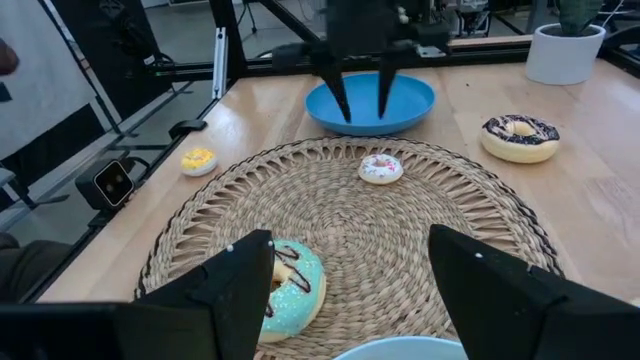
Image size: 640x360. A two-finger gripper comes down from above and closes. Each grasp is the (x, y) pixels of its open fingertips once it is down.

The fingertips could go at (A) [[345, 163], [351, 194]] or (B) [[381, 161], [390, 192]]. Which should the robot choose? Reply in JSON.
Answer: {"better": "B", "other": "misses"}

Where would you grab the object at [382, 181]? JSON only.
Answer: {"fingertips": [[350, 175], [411, 176]]}

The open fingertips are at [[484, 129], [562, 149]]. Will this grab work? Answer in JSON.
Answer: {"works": true}

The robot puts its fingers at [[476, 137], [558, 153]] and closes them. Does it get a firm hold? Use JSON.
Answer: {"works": true}

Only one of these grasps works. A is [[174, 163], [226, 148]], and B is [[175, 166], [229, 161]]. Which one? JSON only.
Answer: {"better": "B", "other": "slips"}

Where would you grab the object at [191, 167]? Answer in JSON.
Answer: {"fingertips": [[175, 174], [224, 157]]}

